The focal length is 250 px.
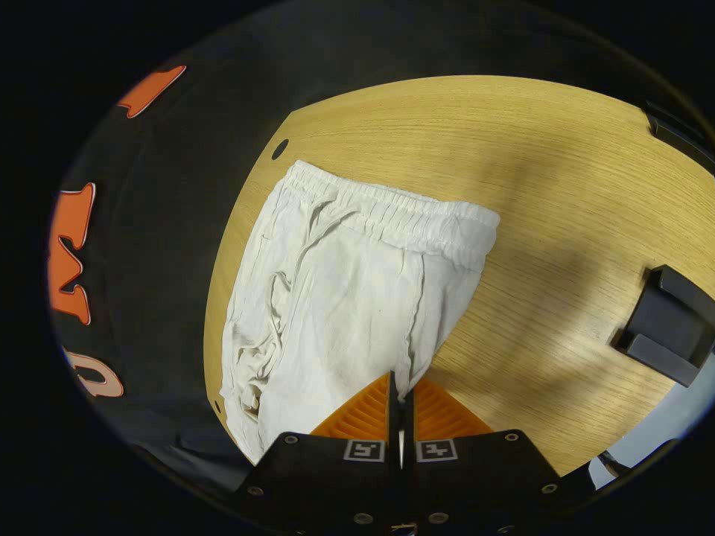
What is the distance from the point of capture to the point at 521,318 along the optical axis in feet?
0.386

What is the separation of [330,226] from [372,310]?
0.107 m

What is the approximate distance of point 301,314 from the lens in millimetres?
239

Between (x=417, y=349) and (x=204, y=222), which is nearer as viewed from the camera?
(x=417, y=349)

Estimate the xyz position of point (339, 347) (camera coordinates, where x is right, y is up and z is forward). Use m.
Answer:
(-0.017, -0.075, 0.190)

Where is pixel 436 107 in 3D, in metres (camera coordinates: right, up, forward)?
(0.074, 0.198, 0.192)

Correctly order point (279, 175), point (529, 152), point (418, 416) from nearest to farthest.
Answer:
point (418, 416) < point (529, 152) < point (279, 175)

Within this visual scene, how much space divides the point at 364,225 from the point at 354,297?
2.81 inches

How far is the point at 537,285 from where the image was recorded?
11.5cm

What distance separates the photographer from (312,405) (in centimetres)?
20.0

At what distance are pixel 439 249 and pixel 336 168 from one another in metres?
0.193

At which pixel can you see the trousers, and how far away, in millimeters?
(343, 290), 203 millimeters

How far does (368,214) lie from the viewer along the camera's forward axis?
206 mm

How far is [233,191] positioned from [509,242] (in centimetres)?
63.7

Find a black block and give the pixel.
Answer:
[671, 324]

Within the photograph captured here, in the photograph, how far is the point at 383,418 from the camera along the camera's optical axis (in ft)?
0.285

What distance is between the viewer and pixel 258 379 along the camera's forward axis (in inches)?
11.10

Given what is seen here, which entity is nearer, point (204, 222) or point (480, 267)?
point (480, 267)

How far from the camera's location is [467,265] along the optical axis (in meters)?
0.144
